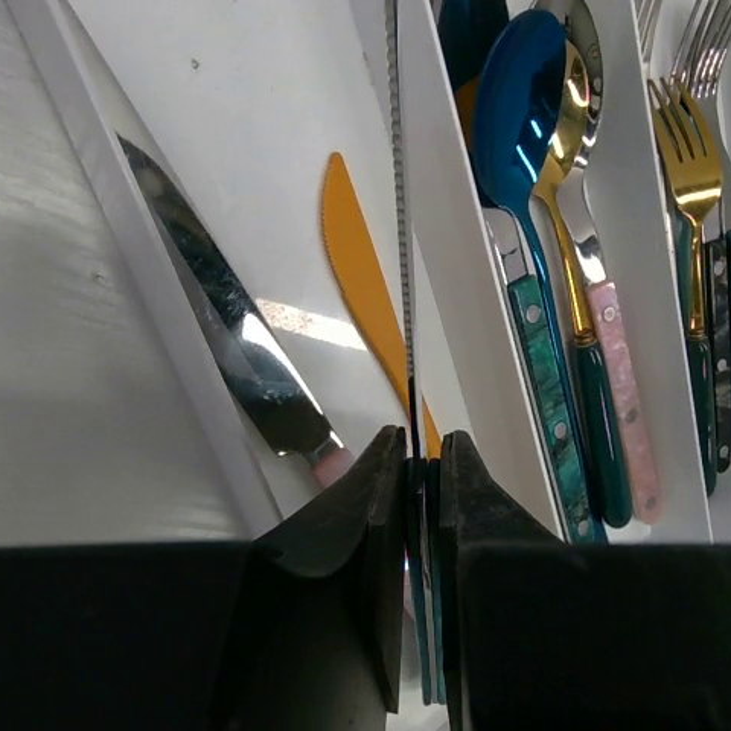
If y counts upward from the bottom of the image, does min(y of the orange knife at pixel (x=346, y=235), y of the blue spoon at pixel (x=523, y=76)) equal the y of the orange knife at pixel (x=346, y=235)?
yes
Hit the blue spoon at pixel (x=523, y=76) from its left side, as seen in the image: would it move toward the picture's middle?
no
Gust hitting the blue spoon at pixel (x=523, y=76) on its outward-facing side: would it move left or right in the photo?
left
